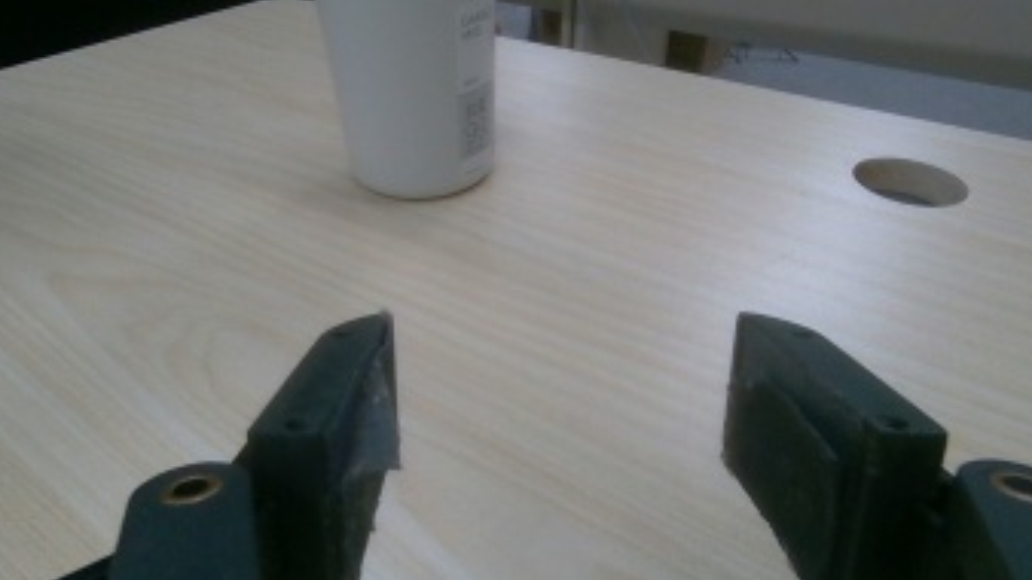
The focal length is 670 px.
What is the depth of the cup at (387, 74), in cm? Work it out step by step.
Physical span ≈ 6.8 cm
Opposite edges: (331, 74), (493, 74)
Span in pixels = 493 − 331 = 162 px
Distance = focal length × physical span / span in pixels = 670 × 6.8 / 162 = 28.1 cm
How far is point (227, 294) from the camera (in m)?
0.250
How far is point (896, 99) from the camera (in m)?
2.058
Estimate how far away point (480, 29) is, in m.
0.265
